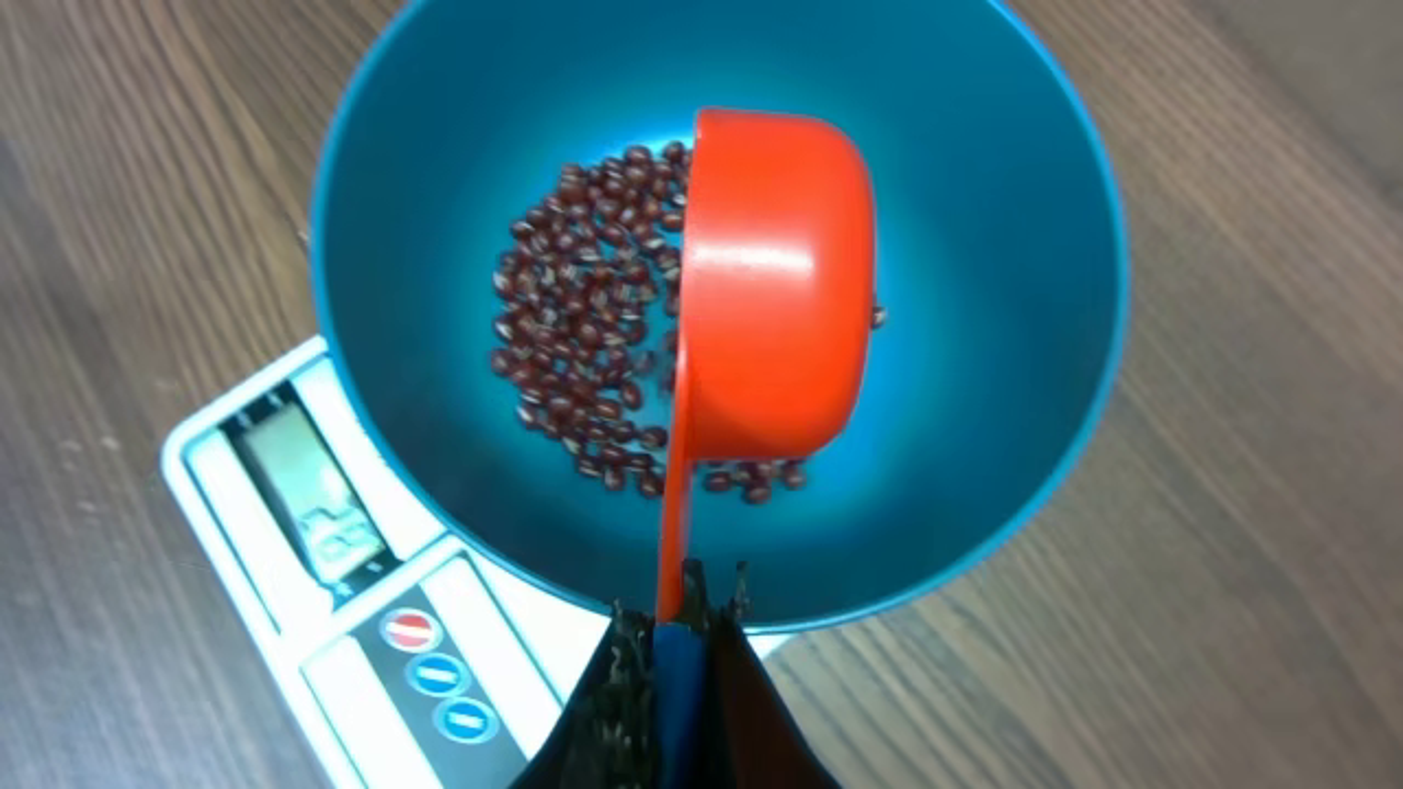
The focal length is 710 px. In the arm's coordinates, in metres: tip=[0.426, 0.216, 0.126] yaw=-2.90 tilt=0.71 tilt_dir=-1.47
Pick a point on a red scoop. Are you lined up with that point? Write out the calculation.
Red scoop: pixel (766, 307)
Where the gripper would land if it went straight down: (646, 616)
Error right in the image ≈ 0.010 m
Error up in the image ≈ 0.048 m
Image right, in the arm's axes = (cos(yaw), sin(yaw)) = (cos(-2.90), sin(-2.90)) = (-0.971, -0.239)
Image up, in the arm's axes = (-sin(yaw), cos(yaw)) = (0.239, -0.971)
Move = error right × image right + error up × image up = 0.010 × (-0.971, -0.239) + 0.048 × (0.239, -0.971) = (0.002, -0.049) m
Goal = tip + move = (0.426, 0.216) + (0.002, -0.049) = (0.428, 0.167) m
Distance to move = √(0.002² + (-0.049)²) = 0.049 m
Lined up (within 0.02 m)? 0.049 ≥ 0.02, so no
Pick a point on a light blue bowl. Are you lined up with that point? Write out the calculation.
Light blue bowl: pixel (989, 261)
Where the gripper would land if it went straight down: (646, 616)
Error right in the image ≈ 0.082 m
Error up in the image ≈ 0.089 m
Image right, in the arm's axes = (cos(yaw), sin(yaw)) = (cos(-2.90), sin(-2.90)) = (-0.971, -0.239)
Image up, in the arm's axes = (-sin(yaw), cos(yaw)) = (0.239, -0.971)
Move = error right × image right + error up × image up = 0.082 × (-0.971, -0.239) + 0.089 × (0.239, -0.971) = (-0.058, -0.106) m
Goal = tip + move = (0.426, 0.216) + (-0.058, -0.106) = (0.368, 0.110) m
Distance to move = √((-0.058)² + (-0.106)²) = 0.121 m
Lined up (within 0.02 m)? 0.121 ≥ 0.02, so no
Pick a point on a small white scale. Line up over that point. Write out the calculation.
Small white scale: pixel (286, 505)
Where the gripper would land if it went straight down: (646, 616)
Error right in the image ≈ -0.106 m
Error up in the image ≈ 0.031 m
Image right, in the arm's axes = (cos(yaw), sin(yaw)) = (cos(-2.90), sin(-2.90)) = (-0.971, -0.239)
Image up, in the arm's axes = (-sin(yaw), cos(yaw)) = (0.239, -0.971)
Move = error right × image right + error up × image up = -0.106 × (-0.971, -0.239) + 0.031 × (0.239, -0.971) = (0.110, -0.005) m
Goal = tip + move = (0.426, 0.216) + (0.110, -0.005) = (0.536, 0.211) m
Distance to move = √(0.110² + (-0.005)²) = 0.110 m
Already lined up (within 0.02 m)? 0.110 ≥ 0.02, so no
